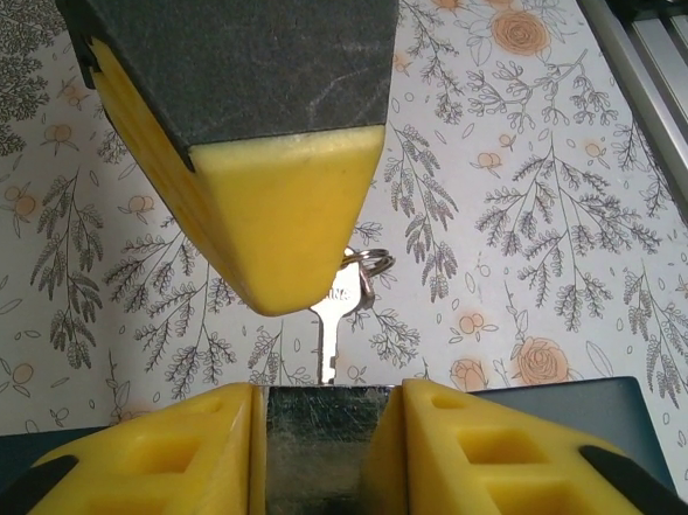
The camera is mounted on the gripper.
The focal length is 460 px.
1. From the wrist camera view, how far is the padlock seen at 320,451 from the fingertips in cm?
1.3 centimetres
